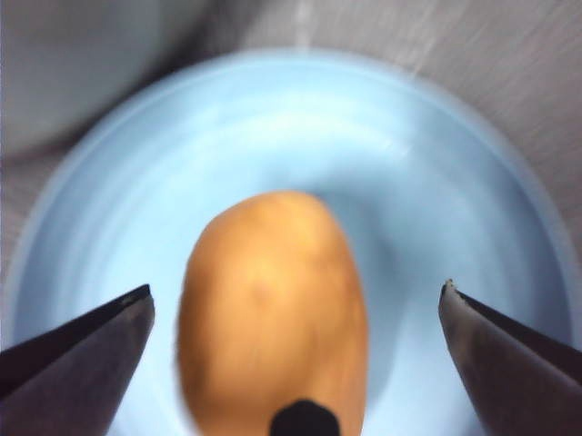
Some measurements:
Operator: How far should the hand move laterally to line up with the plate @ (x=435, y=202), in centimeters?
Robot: 5.5 to the right
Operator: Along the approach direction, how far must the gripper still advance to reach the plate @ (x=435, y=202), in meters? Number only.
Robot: 0.040
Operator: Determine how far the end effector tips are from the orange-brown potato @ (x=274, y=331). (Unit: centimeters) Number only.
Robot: 2.7
